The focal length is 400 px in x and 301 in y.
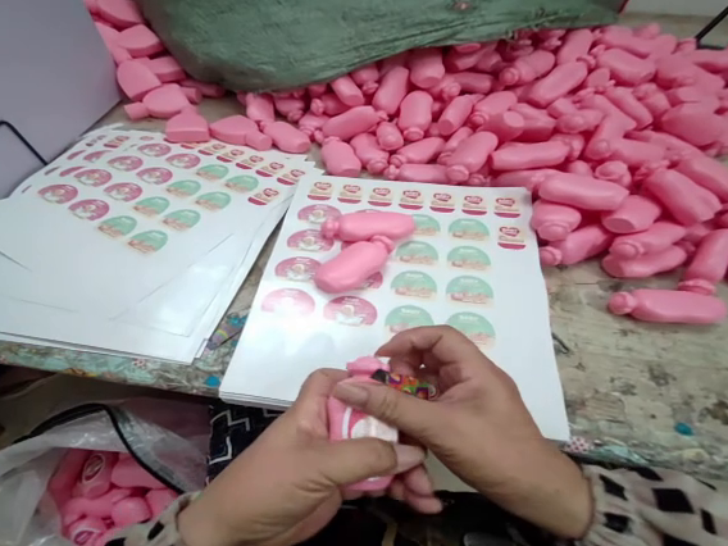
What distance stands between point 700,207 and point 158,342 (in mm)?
510

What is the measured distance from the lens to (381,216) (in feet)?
1.316

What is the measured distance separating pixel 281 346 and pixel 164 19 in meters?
0.614

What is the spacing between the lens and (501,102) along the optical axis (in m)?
0.553

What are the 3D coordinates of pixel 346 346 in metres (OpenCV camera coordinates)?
(-0.015, 0.079, 0.322)

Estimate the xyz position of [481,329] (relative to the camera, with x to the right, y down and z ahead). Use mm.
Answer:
(95, 62, 340)

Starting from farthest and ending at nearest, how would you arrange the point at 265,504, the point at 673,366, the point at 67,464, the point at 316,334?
the point at 67,464, the point at 673,366, the point at 316,334, the point at 265,504

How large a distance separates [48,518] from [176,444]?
0.700 ft

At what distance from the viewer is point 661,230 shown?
40.4 centimetres

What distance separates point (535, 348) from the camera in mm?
333

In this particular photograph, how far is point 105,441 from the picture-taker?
14.12 inches

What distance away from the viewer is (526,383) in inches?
12.27

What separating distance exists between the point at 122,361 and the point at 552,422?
337mm

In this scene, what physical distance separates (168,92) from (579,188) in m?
0.559

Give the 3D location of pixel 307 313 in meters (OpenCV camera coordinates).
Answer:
(-0.049, 0.046, 0.338)

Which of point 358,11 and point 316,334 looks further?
point 358,11

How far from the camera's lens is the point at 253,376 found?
0.295 meters

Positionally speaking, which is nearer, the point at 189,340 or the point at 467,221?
the point at 189,340

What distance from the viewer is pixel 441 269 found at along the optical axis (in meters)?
0.381

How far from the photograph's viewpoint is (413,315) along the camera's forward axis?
1.136ft

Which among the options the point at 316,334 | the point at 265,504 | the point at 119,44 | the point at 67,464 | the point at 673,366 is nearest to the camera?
the point at 265,504

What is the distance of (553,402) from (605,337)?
11.5cm

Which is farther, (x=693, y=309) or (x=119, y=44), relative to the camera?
(x=119, y=44)
